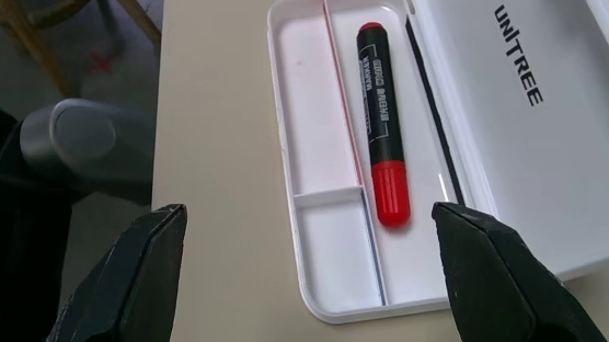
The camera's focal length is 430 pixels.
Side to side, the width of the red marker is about 1.6 centimeters.
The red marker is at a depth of 21.7 centimeters.
